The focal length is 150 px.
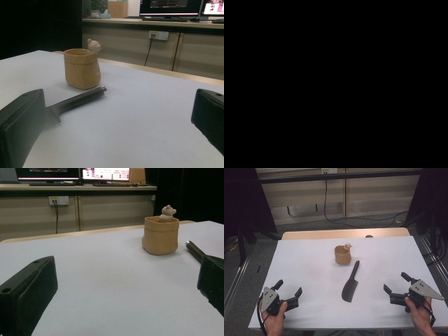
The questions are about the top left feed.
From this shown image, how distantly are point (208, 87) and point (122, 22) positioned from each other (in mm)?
1295

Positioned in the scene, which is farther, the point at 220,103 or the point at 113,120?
the point at 113,120

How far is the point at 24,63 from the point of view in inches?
19.95

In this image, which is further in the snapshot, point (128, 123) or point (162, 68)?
point (162, 68)

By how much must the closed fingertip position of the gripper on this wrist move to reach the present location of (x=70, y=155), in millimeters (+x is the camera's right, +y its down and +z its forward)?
(-56, 84, 75)

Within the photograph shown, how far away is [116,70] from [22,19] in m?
0.80

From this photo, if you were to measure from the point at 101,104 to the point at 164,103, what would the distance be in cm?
12.3

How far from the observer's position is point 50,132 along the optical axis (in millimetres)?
221

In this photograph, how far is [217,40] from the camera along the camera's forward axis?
120.9 cm

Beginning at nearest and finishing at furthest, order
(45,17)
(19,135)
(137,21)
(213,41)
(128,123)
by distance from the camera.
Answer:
(19,135) < (128,123) < (45,17) < (213,41) < (137,21)

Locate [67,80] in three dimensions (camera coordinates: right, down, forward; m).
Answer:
(-0.104, -0.007, 0.349)

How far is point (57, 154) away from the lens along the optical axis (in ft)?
0.62

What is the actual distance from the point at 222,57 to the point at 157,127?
1.31m

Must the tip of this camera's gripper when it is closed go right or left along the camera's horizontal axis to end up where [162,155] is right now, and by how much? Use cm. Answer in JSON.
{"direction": "right", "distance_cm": 5.9}

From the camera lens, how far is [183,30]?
1.30 metres

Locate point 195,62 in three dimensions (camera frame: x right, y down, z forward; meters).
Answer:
(0.723, -0.185, 1.348)

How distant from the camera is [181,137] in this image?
0.22 m

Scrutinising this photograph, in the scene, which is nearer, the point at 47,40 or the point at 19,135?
the point at 19,135

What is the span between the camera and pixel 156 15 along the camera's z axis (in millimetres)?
1695

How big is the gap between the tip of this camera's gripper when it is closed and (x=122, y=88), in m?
0.24

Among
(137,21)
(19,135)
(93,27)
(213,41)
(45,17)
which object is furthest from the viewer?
(93,27)

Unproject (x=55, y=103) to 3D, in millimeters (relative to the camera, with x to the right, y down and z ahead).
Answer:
(-110, 38, 291)

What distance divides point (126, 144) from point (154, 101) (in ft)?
0.41

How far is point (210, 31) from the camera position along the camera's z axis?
120.9cm

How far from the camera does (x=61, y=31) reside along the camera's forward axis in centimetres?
121.7

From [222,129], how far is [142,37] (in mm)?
1504

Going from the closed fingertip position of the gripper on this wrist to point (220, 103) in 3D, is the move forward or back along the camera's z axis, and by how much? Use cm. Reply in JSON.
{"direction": "back", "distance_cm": 3.7}
